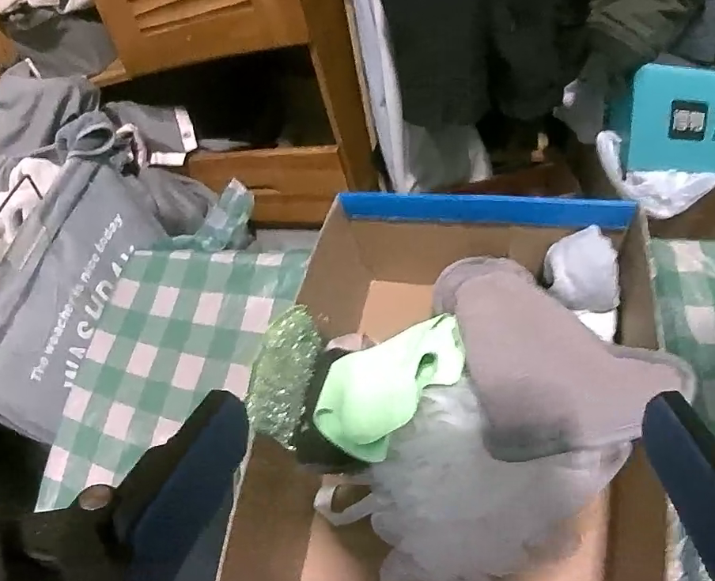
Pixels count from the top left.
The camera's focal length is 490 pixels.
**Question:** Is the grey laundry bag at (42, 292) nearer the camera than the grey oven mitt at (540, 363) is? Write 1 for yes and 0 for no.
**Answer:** 0

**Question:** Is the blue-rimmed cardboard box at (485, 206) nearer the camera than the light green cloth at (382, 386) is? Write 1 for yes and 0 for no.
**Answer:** 0

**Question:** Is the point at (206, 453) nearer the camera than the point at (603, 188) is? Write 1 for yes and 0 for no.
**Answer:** 1

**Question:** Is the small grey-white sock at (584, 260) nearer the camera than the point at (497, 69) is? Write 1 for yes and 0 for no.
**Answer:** 1

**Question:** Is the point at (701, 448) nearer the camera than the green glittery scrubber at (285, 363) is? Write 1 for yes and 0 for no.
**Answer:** 1

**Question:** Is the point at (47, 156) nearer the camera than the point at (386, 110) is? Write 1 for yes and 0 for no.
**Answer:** 1

